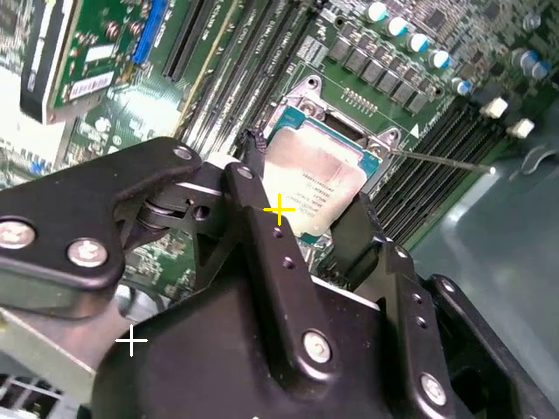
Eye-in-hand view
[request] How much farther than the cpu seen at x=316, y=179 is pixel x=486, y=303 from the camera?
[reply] Approximately 1.0 inches.
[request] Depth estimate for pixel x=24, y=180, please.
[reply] 8.7 inches or so.
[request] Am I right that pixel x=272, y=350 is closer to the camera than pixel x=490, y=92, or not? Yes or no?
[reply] Yes
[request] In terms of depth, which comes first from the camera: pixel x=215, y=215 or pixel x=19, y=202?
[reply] It looks like pixel x=19, y=202 is nearer.
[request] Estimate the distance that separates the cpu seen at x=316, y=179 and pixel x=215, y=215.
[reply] Around 2.0 inches.
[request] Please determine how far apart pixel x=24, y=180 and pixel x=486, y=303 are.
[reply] Straight line: 11.1 inches.
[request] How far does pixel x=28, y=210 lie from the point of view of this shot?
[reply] 2.5 inches from the camera.
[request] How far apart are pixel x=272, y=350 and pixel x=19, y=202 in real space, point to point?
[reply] Around 2.2 inches.
